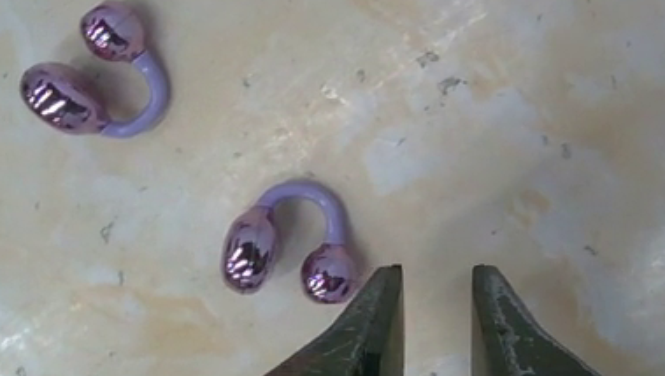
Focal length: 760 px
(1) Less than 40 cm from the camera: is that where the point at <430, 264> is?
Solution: Yes.
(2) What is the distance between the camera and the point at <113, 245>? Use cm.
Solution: Maybe 19.0 cm.
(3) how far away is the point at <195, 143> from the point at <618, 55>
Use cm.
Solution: It comes to 9.5 cm.
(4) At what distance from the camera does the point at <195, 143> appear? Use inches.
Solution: It's about 7.0 in away.
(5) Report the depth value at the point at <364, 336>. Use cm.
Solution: 10.4 cm from the camera.
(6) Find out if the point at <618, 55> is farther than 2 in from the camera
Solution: Yes.
